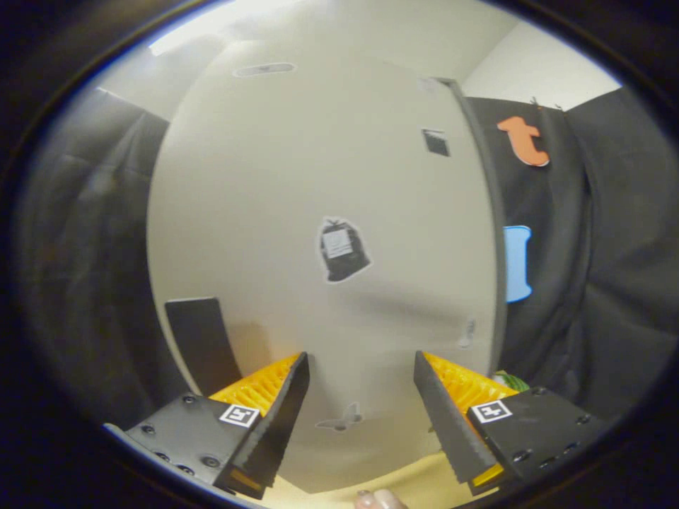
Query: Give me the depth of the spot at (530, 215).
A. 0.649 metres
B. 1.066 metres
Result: A.
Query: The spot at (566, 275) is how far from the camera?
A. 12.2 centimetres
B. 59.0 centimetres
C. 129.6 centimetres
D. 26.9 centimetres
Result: B.
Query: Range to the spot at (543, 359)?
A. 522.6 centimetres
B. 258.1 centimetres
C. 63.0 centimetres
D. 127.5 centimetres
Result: C.
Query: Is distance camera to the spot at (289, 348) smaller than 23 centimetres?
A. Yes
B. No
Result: A.
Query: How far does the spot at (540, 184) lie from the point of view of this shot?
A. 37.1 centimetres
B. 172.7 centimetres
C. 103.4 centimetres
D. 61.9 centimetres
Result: D.
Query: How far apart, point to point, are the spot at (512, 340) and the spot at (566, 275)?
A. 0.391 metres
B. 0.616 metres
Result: A.
